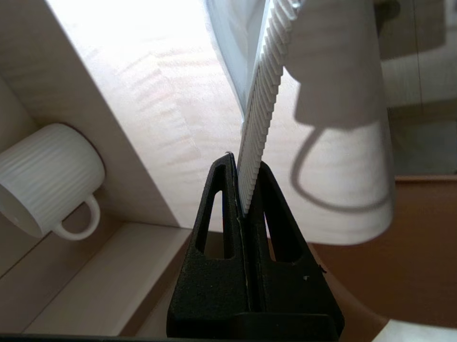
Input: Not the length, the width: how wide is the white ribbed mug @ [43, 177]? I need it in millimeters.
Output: 119 millimeters.
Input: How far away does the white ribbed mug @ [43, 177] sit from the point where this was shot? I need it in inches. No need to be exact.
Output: 12 inches.
